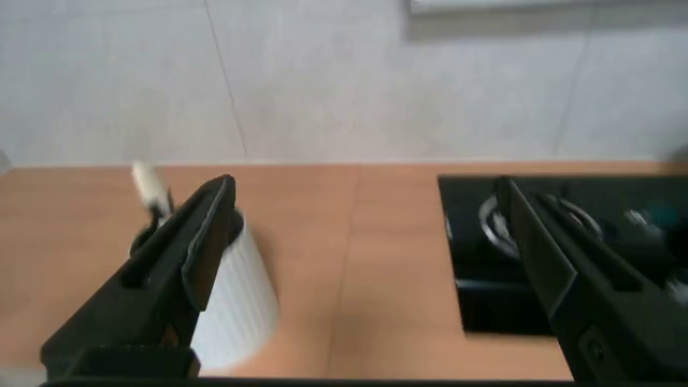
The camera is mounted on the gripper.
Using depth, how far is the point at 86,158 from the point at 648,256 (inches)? 55.4 in.
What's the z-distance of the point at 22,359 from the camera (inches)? 21.0 in.
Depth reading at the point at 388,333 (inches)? 20.4 in.
